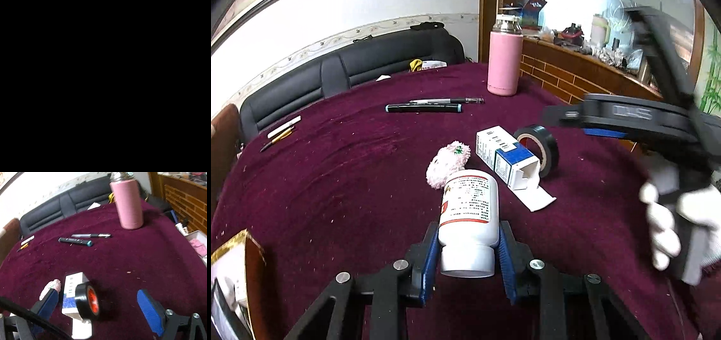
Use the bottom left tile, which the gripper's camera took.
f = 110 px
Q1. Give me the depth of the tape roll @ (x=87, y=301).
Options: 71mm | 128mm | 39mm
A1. 128mm

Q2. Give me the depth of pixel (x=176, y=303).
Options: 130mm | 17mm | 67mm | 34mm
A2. 130mm

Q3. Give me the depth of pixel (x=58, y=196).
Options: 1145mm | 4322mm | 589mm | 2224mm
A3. 1145mm

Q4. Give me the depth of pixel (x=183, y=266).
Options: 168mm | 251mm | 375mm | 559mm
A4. 168mm

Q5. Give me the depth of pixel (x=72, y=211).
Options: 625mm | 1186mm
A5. 1186mm

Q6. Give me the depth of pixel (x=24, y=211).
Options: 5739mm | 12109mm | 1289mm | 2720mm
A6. 1289mm

